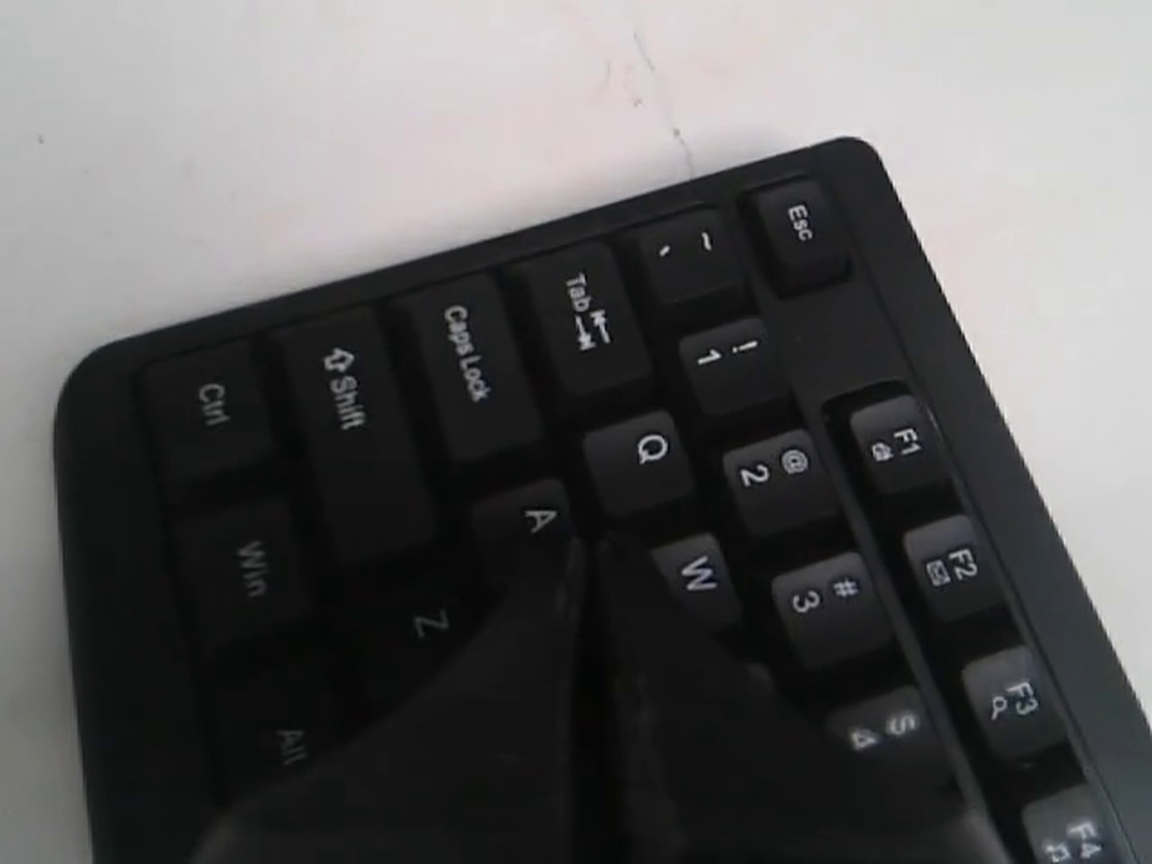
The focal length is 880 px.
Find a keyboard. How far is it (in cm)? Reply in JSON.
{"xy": [722, 368], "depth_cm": 13.3}
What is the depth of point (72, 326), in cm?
14.9
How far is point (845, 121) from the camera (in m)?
0.174
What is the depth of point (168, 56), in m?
0.165
